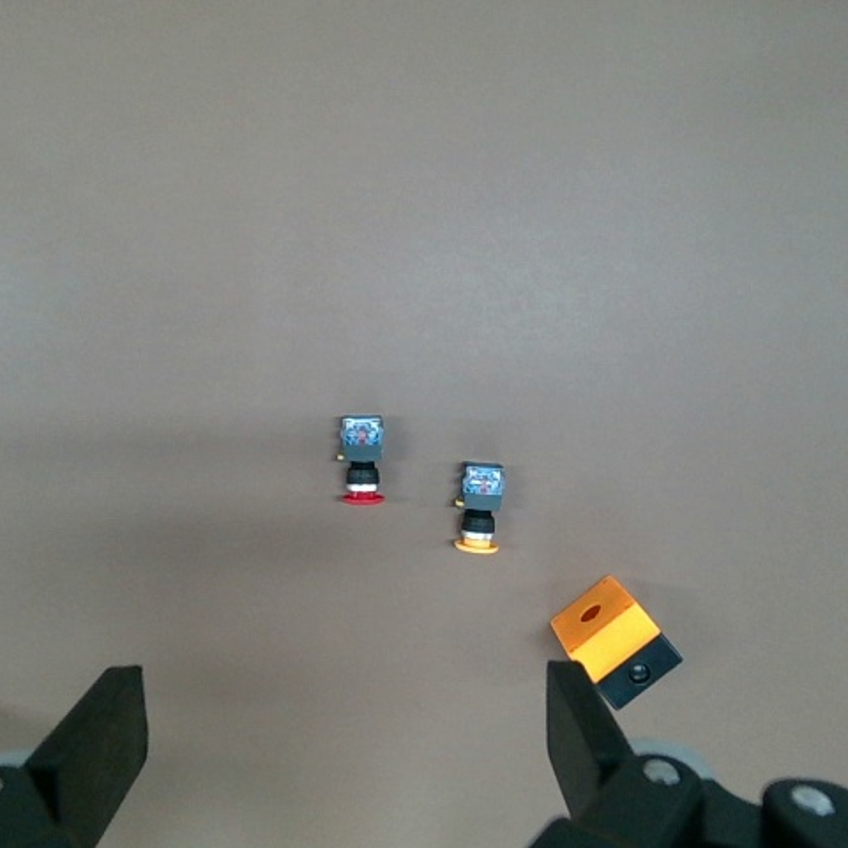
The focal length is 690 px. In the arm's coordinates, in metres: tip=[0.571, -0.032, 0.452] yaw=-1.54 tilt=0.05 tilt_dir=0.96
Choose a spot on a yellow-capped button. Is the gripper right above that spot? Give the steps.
Yellow-capped button: pixel (481, 509)
Spot straight below the gripper: (393, 448)
Offset right in the image ≈ 0.077 m
Offset up in the image ≈ -0.053 m
Image right, in the arm's axes = (cos(yaw), sin(yaw)) = (cos(-1.54), sin(-1.54)) = (0.031, -1.000)
Image up, in the arm's axes = (-sin(yaw), cos(yaw)) = (1.000, 0.031)
Move = offset right · image right + offset up · image up = 0.077 · (0.031, -1.000) + (-0.053) · (1.000, 0.031) = (-0.051, -0.079) m
Goal = tip + move = (0.571, -0.032) + (-0.051, -0.079) = (0.520, -0.111) m
Length of the move = √((-0.051)² + (-0.079)²) = 0.094 m
Lined up (within 0.02 m)? 0.094 ≥ 0.02, so no
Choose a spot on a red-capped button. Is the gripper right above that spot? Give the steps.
Red-capped button: pixel (363, 463)
Spot straight below the gripper: (393, 448)
Offset right in the image ≈ -0.026 m
Offset up in the image ≈ -0.010 m
Image right, in the arm's axes = (cos(yaw), sin(yaw)) = (cos(-1.54), sin(-1.54)) = (0.031, -1.000)
Image up, in the arm's axes = (-sin(yaw), cos(yaw)) = (1.000, 0.031)
Move = offset right · image right + offset up · image up = -0.026 · (0.031, -1.000) + (-0.010) · (1.000, 0.031) = (-0.011, 0.026) m
Goal = tip + move = (0.571, -0.032) + (-0.011, 0.026) = (0.560, -0.006) m
Length of the move = √((-0.011)² + 0.026²) = 0.028 m
Lined up (within 0.02 m)? 0.028 ≥ 0.02, so no
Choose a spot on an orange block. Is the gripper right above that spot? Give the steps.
Orange block: pixel (612, 635)
Spot straight below the gripper: (393, 448)
Offset right in the image ≈ 0.178 m
Offset up in the image ≈ -0.148 m
Image right, in the arm's axes = (cos(yaw), sin(yaw)) = (cos(-1.54), sin(-1.54)) = (0.031, -1.000)
Image up, in the arm's axes = (-sin(yaw), cos(yaw)) = (1.000, 0.031)
Move = offset right · image right + offset up · image up = 0.178 · (0.031, -1.000) + (-0.148) · (1.000, 0.031) = (-0.142, -0.183) m
Goal = tip + move = (0.571, -0.032) + (-0.142, -0.183) = (0.429, -0.215) m
Length of the move = √((-0.142)² + (-0.183)²) = 0.232 m
Lined up (within 0.02 m)? 0.232 ≥ 0.02, so no
